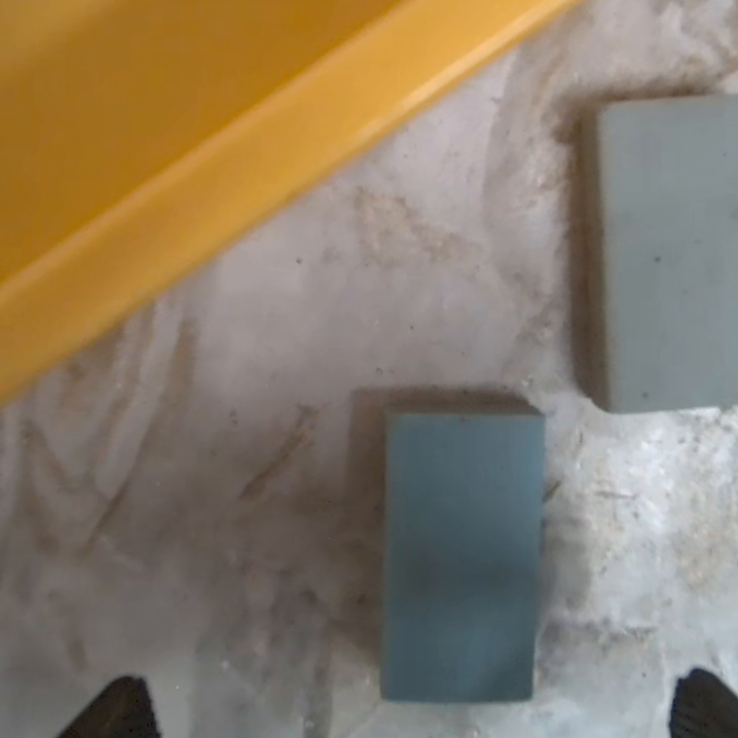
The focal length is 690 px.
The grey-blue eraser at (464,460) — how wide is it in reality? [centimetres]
2.4 centimetres
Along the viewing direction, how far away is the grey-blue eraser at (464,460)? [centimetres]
10.6 centimetres
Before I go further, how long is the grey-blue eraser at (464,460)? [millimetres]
43 millimetres
